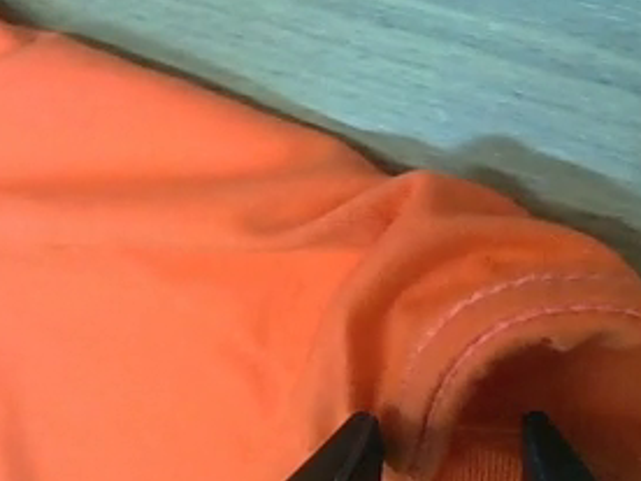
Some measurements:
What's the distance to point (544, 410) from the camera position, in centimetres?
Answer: approximately 14 cm
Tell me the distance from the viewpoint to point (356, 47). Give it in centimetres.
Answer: approximately 15 cm
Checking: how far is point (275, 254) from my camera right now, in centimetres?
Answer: approximately 17 cm
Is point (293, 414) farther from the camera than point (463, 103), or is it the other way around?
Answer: point (293, 414)
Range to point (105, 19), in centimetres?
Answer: approximately 18 cm
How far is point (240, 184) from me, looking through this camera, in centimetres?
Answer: approximately 17 cm
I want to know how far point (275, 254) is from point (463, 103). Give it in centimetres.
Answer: approximately 5 cm
